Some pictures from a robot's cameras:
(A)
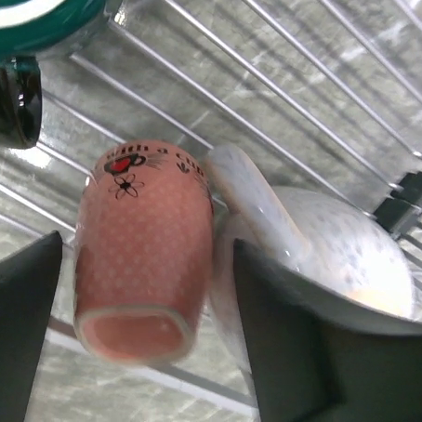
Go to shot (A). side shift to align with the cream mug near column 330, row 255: 7.4 cm to the right
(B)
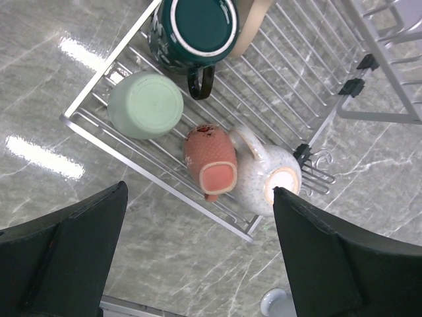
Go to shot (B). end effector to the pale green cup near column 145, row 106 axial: 9.8 cm
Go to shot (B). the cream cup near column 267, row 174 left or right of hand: Right
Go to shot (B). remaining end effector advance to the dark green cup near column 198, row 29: 17.9 cm
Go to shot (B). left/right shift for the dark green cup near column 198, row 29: 0.8 cm to the left
